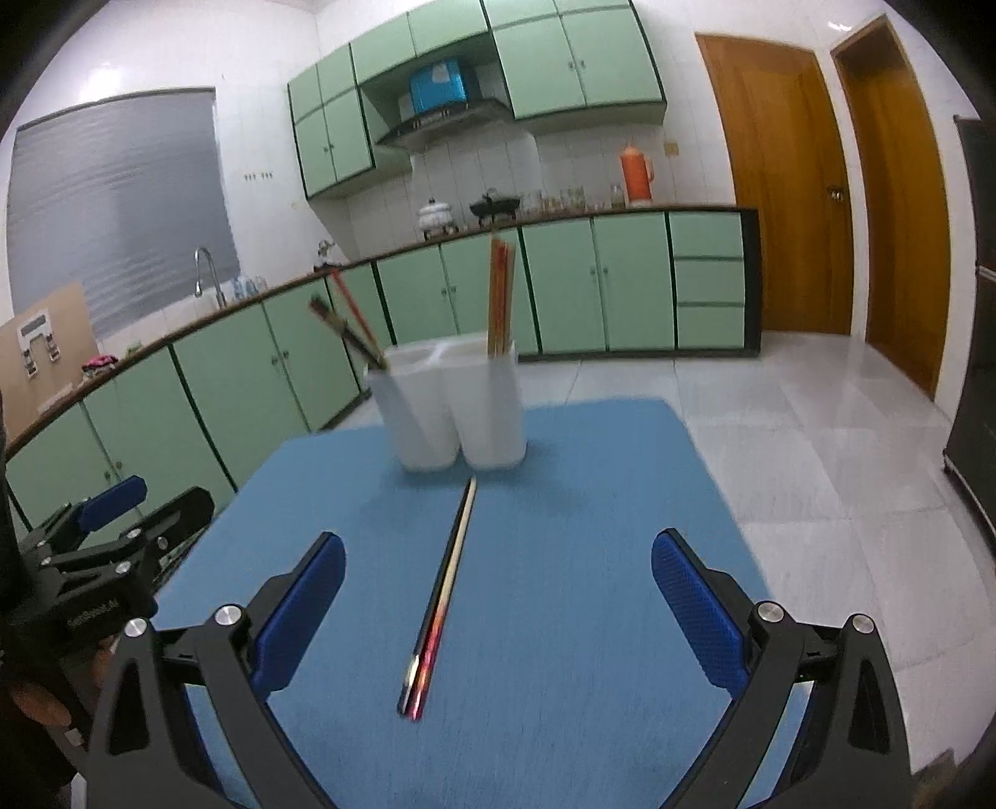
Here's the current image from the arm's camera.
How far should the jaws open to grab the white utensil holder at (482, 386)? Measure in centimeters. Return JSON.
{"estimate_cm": 6.8}
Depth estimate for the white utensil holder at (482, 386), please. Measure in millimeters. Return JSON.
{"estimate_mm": 339}
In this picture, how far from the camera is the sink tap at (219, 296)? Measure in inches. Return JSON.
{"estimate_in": 59.6}
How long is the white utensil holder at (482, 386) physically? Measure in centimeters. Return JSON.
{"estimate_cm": 13.6}
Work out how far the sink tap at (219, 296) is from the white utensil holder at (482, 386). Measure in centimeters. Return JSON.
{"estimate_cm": 195.1}
